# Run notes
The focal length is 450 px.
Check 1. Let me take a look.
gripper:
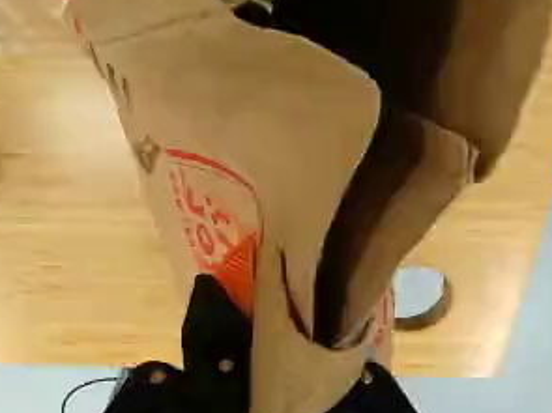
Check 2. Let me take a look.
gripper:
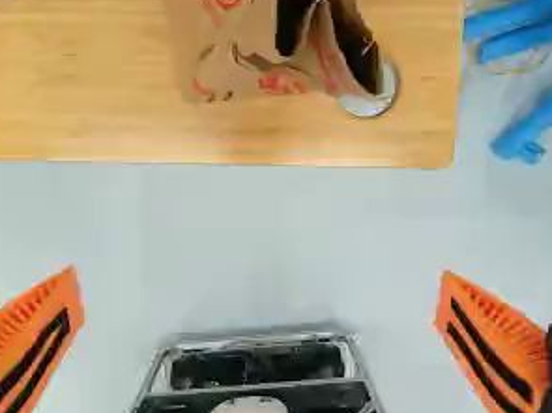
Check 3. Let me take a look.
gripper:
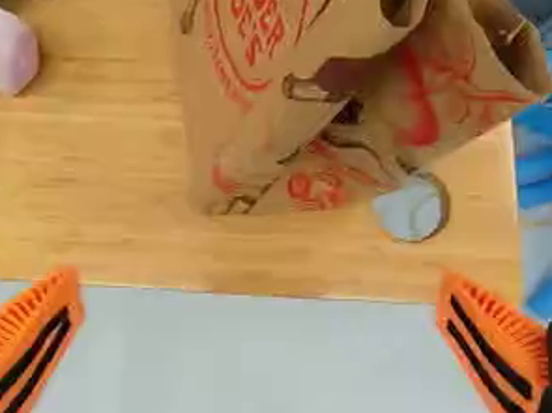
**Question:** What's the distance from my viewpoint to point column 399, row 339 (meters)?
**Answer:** It's 1.152 m away.

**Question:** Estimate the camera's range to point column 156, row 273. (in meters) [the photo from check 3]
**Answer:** I'd say 0.447 m.

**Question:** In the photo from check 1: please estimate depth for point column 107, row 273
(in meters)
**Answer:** About 0.443 m from the camera.

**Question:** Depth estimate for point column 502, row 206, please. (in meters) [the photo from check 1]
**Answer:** Depth: 0.420 m.

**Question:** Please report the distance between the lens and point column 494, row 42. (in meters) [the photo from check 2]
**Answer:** 1.188 m or so.

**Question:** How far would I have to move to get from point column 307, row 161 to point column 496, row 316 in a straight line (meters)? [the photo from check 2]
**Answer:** Around 0.421 m.

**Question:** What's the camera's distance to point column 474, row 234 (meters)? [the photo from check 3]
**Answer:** Point column 474, row 234 sits about 0.466 m away.

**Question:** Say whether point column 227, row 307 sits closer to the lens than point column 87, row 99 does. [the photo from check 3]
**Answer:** No.

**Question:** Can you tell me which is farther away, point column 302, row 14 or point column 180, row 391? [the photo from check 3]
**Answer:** Point column 180, row 391, I'd say.

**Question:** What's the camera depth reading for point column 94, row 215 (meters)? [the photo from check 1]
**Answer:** The depth is 0.414 m.

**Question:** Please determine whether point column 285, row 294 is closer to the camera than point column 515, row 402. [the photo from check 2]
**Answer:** No.

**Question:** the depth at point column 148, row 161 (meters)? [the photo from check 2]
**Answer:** I'd say 0.552 m.

